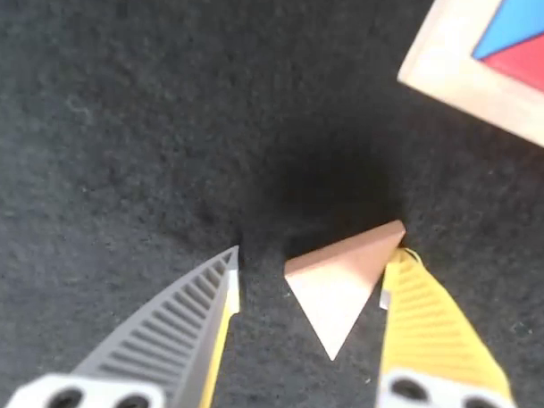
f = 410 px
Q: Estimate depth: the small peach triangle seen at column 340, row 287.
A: Depth: 11.9 cm.
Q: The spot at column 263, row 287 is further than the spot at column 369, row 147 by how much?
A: Just about 2.2 cm.
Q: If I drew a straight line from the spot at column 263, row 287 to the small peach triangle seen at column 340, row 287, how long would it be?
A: I get 2.5 cm.
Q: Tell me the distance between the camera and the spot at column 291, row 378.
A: Somewhere near 14.5 cm.
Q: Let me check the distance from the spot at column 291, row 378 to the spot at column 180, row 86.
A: roughly 10.6 cm
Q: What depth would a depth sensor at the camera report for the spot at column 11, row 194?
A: I'd say 12.1 cm.
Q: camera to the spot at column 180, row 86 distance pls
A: Its depth is about 10.4 cm.
